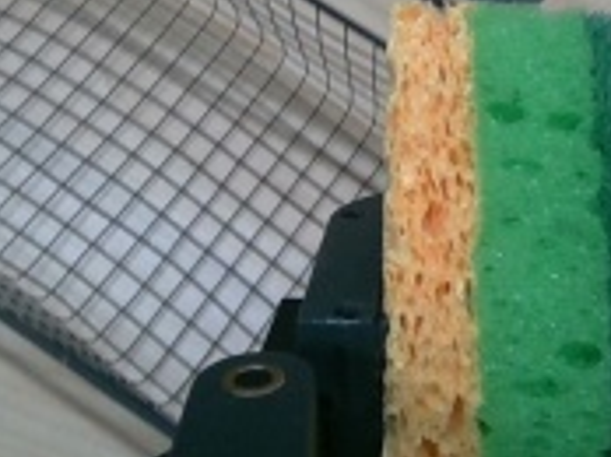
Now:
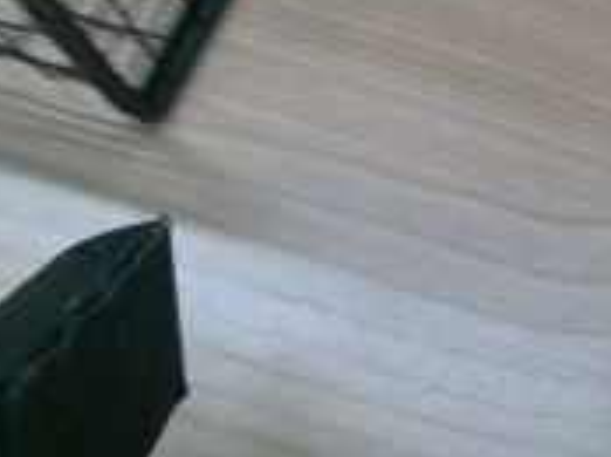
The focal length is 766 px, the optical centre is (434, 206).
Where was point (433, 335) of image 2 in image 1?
out of view
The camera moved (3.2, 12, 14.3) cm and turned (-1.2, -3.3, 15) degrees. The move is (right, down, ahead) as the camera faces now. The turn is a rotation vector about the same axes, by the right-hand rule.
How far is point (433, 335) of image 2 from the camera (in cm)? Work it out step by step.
Match in image 1: out of view, so can't triangulate
Estimated depth ≈ 12.4 cm
